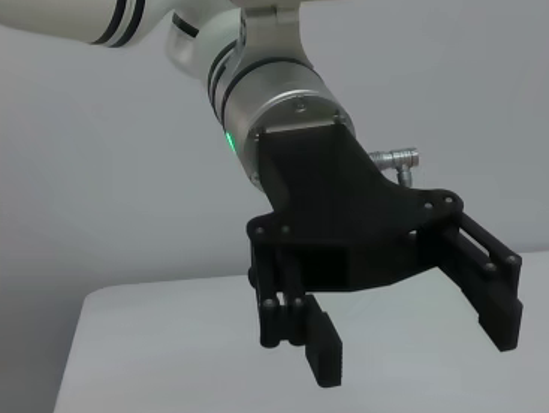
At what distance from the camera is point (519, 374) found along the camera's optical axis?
2.133ft

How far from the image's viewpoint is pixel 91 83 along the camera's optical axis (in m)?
0.834

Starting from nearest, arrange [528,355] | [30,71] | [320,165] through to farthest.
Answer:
[320,165] < [528,355] < [30,71]

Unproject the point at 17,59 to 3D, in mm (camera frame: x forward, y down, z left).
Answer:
(822, -133, 231)

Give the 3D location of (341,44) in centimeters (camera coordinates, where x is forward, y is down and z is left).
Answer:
(84.9, -15.4, -6.4)

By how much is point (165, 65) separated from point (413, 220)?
490mm

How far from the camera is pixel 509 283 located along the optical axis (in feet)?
1.269

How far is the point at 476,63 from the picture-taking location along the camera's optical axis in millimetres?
862

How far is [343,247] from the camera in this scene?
1.254ft

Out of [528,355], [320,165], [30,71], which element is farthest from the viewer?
[30,71]

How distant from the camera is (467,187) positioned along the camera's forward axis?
0.897 metres

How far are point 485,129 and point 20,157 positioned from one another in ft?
1.456

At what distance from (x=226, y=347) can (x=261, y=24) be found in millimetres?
338

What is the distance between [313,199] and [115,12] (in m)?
0.174

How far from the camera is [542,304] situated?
0.777m

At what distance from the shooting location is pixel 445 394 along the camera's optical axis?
0.628 metres

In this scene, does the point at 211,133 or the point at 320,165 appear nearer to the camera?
the point at 320,165

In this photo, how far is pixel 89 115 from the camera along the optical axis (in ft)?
2.764

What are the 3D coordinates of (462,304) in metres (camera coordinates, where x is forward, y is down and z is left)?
(0.784, 0.085, -0.163)

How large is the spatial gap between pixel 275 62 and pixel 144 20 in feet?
0.300

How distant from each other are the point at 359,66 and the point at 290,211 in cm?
49.4

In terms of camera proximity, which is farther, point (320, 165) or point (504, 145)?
point (504, 145)
